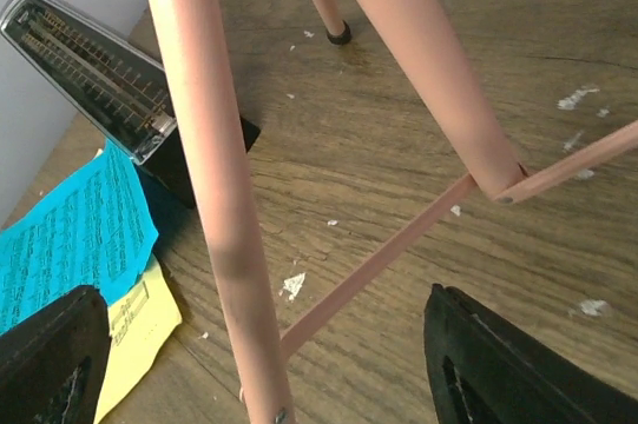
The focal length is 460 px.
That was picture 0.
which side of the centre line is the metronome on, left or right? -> left
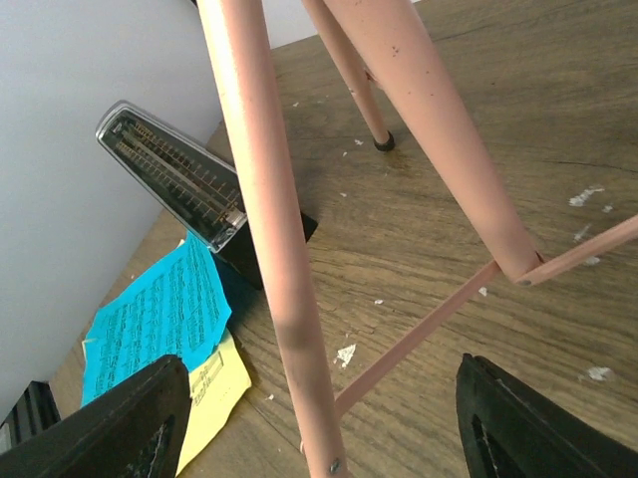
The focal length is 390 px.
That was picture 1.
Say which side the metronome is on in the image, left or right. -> left
